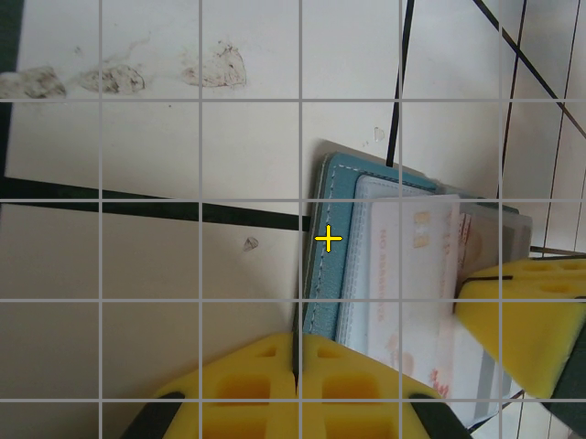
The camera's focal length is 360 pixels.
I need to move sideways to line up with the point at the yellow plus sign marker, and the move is 0.3 in to the right.
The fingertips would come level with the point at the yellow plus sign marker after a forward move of 0.5 in.
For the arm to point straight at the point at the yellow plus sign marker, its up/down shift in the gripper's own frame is 1.0 in up.
